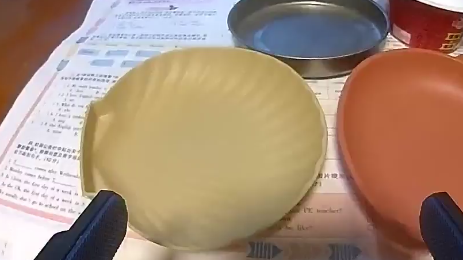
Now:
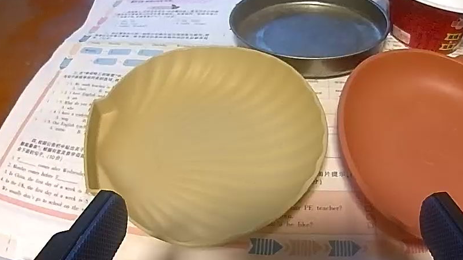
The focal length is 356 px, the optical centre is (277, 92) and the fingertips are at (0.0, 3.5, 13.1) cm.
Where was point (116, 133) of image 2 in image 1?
[113, 135]
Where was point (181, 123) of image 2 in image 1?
[179, 126]
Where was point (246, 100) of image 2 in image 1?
[245, 101]
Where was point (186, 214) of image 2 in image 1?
[184, 218]
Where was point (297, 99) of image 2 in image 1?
[296, 100]
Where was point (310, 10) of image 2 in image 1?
[310, 10]
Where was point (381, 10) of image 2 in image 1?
[381, 10]
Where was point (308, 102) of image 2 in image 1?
[307, 103]
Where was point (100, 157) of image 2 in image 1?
[97, 160]
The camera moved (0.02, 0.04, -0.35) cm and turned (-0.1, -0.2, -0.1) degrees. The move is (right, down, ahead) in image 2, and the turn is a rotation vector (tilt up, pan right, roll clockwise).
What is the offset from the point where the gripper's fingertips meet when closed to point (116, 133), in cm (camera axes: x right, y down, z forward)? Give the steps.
Same point in image 1: (113, 135)
Lens distortion: too large to triangulate
Depth by eye ~ 21.1 cm
Right of the camera ~ -10.3 cm
Down from the camera ~ 2.7 cm
Offset = (right, down, depth) - fingertips = (-10.3, 2.7, 21.1) - (0.0, 3.5, 13.1) = (-10.3, -0.8, 8.0) cm
Between the fingers? no
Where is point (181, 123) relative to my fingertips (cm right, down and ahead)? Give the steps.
Same point in image 1: (179, 126)
Lens distortion: small
Without the rotation = (179, 126) rotated by (0.1, 0.2, 0.1) degrees = (180, 125)
Parallax in y = 125 - 123 = 2 px, too small to triangulate
Depth by eye ~ 22.8 cm
Right of the camera ~ -6.3 cm
Down from the camera ~ 2.1 cm
Offset = (right, down, depth) - fingertips = (-6.3, 2.1, 22.8) - (0.0, 3.5, 13.1) = (-6.3, -1.4, 9.7) cm
Between the fingers? no
